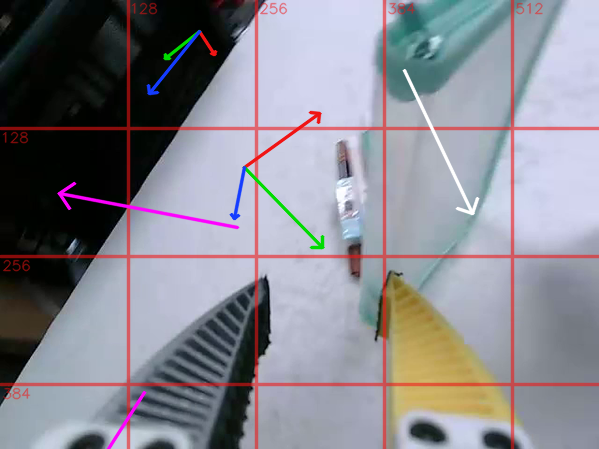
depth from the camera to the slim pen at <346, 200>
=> Depth: 0.375 metres.
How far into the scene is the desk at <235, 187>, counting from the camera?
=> It's roughly 0.473 metres from the lens.
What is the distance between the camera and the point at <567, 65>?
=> It's about 0.344 metres away.
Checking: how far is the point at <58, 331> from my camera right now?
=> Maybe 0.521 metres.
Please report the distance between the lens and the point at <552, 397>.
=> Approximately 0.265 metres.
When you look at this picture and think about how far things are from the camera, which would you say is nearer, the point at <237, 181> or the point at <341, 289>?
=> Looks like the point at <341, 289>.
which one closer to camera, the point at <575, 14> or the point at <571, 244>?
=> the point at <571, 244>
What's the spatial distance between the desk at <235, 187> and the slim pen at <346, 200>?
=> roughly 0.152 metres
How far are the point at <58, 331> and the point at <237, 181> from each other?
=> I get 0.291 metres.
